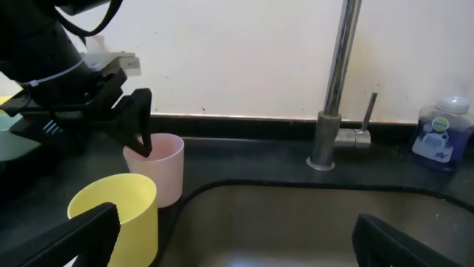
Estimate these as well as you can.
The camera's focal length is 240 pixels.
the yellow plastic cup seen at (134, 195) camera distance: 26.8 centimetres
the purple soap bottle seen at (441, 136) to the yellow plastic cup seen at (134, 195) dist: 47.4 centimetres
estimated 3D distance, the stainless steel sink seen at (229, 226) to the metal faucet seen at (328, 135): 22.4 centimetres
